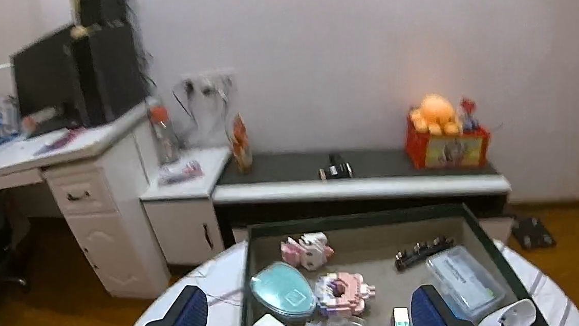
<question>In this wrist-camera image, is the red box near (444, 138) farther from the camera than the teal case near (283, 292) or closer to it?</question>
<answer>farther</answer>
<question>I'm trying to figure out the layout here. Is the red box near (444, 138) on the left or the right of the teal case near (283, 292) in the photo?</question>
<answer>right</answer>
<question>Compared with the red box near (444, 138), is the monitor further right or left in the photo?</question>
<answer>left</answer>
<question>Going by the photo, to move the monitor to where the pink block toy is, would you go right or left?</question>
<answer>right</answer>
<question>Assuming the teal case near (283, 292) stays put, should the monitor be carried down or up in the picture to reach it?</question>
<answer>down</answer>
